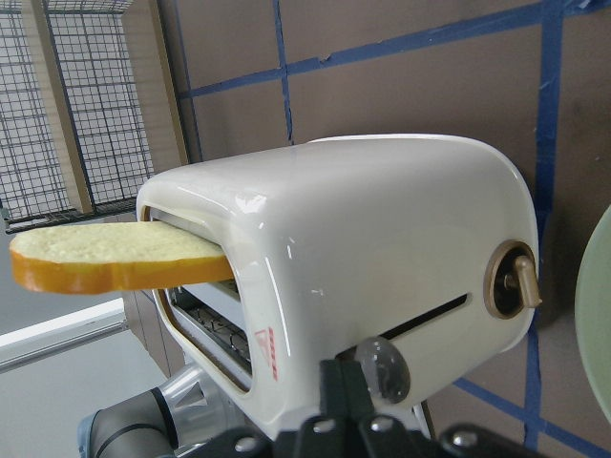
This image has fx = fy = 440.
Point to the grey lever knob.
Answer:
(383, 371)
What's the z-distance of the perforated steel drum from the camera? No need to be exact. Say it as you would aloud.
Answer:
not in this picture
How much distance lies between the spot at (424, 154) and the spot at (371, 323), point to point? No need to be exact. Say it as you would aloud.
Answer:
ten centimetres
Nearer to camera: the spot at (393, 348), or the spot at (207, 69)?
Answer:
the spot at (393, 348)
